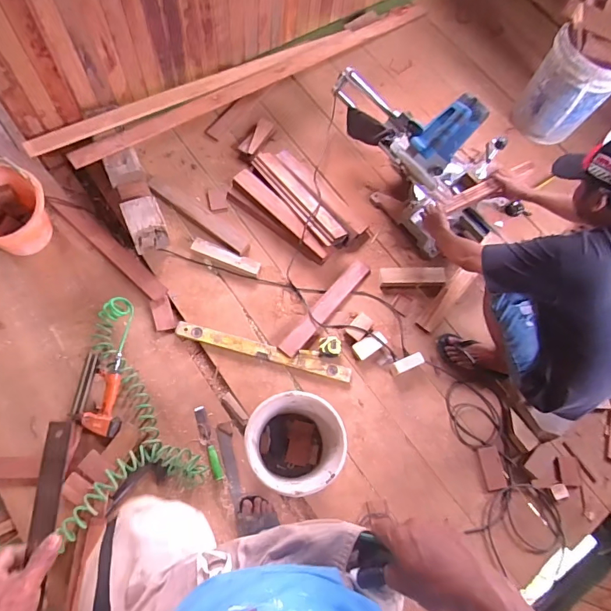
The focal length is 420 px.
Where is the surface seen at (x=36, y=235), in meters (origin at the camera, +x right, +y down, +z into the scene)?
(-0.926, -0.238, 1.403)

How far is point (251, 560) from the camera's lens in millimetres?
497

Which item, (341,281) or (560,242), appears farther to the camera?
(341,281)

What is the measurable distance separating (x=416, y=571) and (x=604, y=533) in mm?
1331

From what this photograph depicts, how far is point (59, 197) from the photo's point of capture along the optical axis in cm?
150.6

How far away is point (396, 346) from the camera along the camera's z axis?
1.471m

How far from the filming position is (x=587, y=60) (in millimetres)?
1358

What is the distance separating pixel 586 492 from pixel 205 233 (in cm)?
153.2

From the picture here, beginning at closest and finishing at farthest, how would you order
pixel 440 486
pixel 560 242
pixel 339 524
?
pixel 339 524 → pixel 560 242 → pixel 440 486

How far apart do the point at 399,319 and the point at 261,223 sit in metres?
0.610

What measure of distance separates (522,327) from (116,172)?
4.457 ft

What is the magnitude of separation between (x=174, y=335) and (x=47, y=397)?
457mm

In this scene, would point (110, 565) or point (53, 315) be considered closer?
point (110, 565)

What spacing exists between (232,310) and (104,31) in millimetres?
989

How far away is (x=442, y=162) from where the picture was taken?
1.241 m

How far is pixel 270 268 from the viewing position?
1.526 m

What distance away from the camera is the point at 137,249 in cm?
147.3

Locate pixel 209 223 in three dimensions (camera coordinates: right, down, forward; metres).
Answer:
(-0.363, -0.298, 1.566)

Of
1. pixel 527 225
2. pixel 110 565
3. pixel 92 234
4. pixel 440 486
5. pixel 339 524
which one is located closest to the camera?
pixel 339 524

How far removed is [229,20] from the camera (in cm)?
158.8

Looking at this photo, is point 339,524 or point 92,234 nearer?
point 339,524

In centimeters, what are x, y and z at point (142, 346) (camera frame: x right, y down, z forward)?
(-55.7, 14.2, 139.1)

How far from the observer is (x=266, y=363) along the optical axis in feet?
4.607
